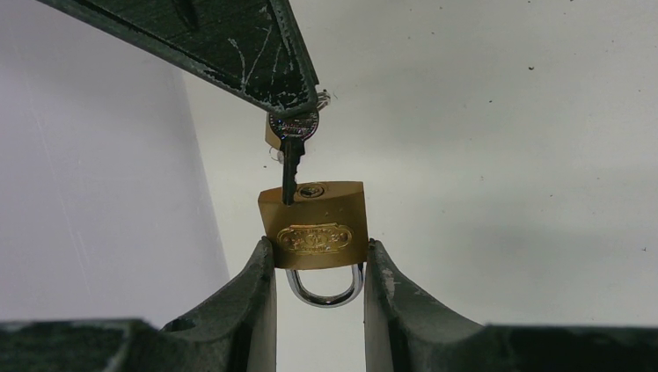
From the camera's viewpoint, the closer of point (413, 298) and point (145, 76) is point (413, 298).
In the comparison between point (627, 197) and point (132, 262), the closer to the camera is point (627, 197).
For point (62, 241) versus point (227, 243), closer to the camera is point (62, 241).
